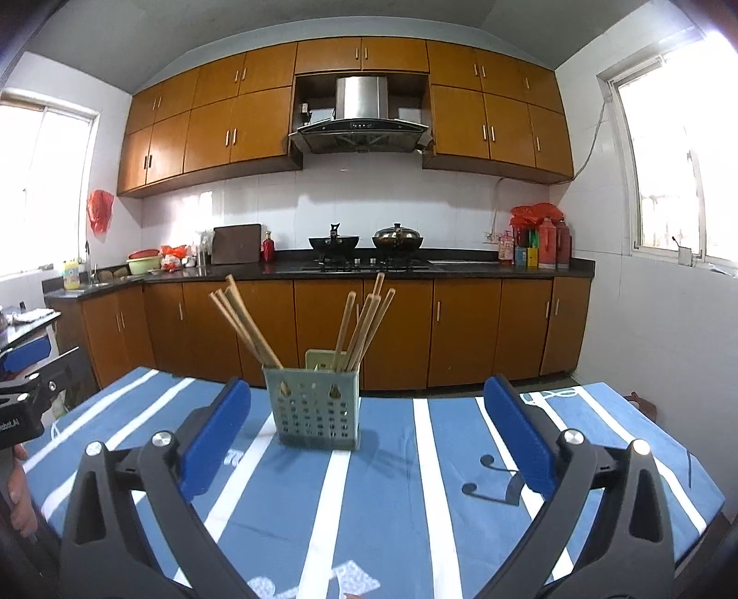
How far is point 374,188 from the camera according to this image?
195.8 centimetres

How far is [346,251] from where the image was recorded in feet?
5.667

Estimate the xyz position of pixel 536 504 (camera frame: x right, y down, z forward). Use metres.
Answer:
(0.219, 0.266, 0.247)

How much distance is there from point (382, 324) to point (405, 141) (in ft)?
4.030

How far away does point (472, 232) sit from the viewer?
2.018 m

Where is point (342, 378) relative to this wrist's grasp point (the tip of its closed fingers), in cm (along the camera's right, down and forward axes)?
(-3.4, 6.6, 23.3)

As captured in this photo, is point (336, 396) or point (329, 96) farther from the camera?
point (329, 96)

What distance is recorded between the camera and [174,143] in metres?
1.499

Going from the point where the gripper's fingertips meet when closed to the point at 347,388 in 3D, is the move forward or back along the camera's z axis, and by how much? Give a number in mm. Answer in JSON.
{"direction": "forward", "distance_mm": 237}

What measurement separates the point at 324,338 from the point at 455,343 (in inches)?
30.07

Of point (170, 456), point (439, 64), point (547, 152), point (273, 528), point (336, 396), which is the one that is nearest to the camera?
point (170, 456)

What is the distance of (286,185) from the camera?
194.8 cm

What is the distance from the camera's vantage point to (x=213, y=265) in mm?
1949

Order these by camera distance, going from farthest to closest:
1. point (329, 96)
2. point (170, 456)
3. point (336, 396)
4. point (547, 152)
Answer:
1. point (329, 96)
2. point (547, 152)
3. point (336, 396)
4. point (170, 456)

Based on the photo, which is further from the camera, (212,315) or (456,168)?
(456,168)

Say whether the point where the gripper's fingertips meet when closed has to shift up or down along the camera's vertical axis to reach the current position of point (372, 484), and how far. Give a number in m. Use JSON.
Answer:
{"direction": "down", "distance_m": 0.211}

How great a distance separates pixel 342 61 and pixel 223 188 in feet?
4.383

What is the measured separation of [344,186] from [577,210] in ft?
5.813

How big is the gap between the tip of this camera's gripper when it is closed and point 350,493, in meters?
0.281

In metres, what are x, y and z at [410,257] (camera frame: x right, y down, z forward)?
(0.272, -0.275, 1.787)

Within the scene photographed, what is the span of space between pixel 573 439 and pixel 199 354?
196.4cm

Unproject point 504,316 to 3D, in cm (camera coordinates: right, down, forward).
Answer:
(82.4, 9.6, 156.4)

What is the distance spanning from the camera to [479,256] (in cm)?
203.6

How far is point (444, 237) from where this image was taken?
6.651 feet

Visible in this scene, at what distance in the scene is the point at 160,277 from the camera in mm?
1537

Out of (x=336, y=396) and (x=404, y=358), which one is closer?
(x=336, y=396)

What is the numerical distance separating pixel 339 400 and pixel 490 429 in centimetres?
27.6
